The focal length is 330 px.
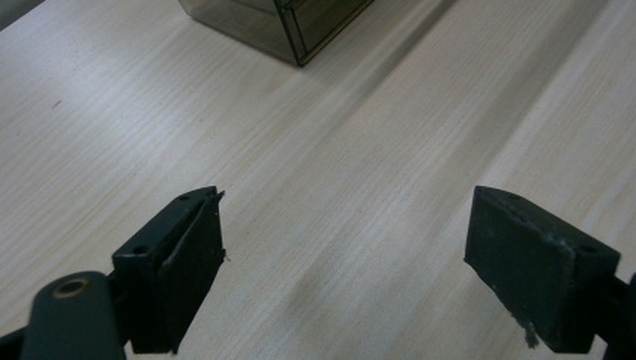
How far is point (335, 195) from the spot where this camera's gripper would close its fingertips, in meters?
0.041

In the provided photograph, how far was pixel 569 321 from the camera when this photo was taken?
6.7 centimetres

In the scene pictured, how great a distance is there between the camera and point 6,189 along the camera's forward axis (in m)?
0.217

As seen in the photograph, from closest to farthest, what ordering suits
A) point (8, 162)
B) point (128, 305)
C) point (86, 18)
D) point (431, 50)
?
point (128, 305) → point (431, 50) → point (8, 162) → point (86, 18)

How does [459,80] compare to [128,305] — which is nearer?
[128,305]

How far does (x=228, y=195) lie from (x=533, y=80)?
163 millimetres

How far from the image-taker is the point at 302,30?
0.188 metres

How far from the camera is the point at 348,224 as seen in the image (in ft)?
0.480

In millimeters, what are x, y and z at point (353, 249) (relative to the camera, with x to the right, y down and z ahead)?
(15, 30, 140)

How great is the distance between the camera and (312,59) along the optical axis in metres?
0.205

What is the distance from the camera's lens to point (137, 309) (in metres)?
0.065

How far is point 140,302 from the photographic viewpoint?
65 mm

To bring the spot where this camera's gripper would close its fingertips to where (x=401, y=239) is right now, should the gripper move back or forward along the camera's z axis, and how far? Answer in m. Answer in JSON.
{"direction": "forward", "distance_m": 0.024}

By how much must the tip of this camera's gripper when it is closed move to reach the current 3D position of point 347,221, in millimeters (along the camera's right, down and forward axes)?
(4, 11, 34)

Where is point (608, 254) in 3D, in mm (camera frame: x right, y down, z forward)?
(56, 14, 62)

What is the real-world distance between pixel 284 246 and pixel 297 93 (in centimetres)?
9.3

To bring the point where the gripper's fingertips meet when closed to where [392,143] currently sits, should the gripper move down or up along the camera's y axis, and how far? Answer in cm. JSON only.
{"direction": "up", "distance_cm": 2.6}

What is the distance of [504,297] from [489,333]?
0.130 ft

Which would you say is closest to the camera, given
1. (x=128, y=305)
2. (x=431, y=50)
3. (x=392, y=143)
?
(x=128, y=305)

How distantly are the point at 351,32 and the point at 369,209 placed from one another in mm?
124

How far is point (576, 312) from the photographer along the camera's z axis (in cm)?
6.6

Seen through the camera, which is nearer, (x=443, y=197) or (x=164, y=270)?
(x=164, y=270)

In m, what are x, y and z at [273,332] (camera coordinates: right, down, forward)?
(-0.018, 0.062, 0.132)

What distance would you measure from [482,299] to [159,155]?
7.28 inches

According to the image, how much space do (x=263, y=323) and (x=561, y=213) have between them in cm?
12.7

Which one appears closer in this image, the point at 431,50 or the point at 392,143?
the point at 392,143

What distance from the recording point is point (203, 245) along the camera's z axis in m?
0.083
